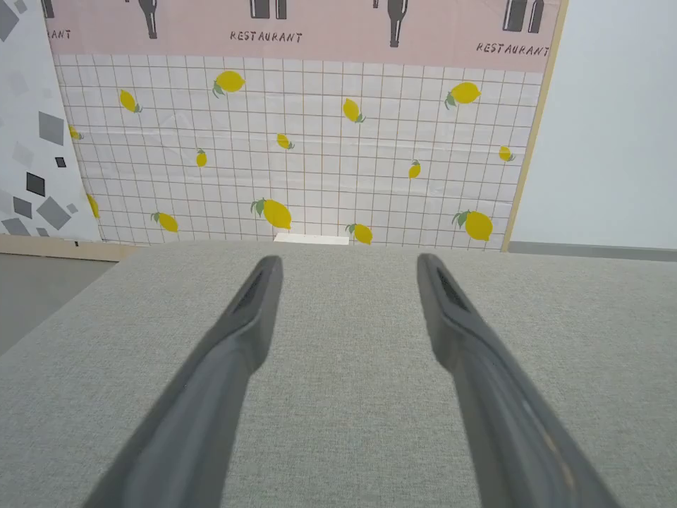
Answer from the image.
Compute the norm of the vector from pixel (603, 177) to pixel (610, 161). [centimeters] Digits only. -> 5.0
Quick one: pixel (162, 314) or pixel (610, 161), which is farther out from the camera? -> pixel (610, 161)
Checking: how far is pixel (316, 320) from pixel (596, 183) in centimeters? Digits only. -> 114.6
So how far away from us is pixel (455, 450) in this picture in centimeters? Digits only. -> 23.7
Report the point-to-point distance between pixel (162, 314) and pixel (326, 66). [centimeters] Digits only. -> 71.0
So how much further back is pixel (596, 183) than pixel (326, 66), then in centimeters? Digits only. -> 24.9
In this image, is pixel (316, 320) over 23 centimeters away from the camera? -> Yes.
